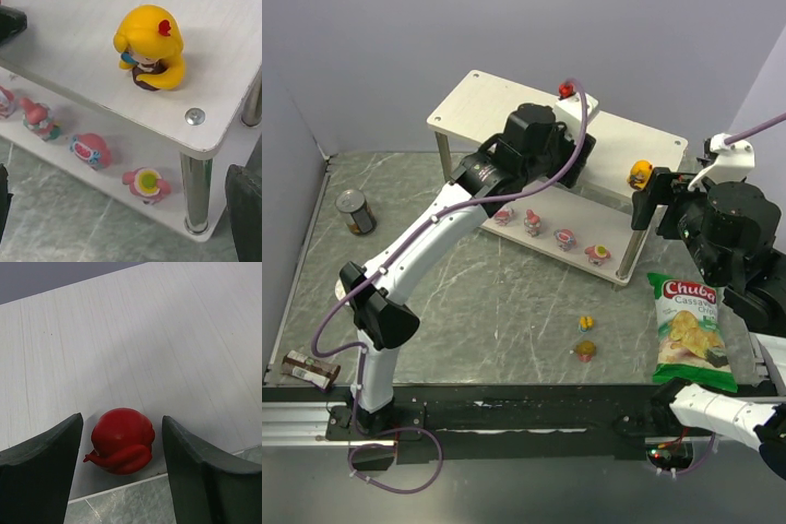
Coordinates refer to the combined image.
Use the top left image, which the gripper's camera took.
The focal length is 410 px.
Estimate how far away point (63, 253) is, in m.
0.572
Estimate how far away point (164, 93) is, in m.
0.260
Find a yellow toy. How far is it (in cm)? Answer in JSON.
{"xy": [148, 46], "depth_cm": 21.6}
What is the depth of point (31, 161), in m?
0.643
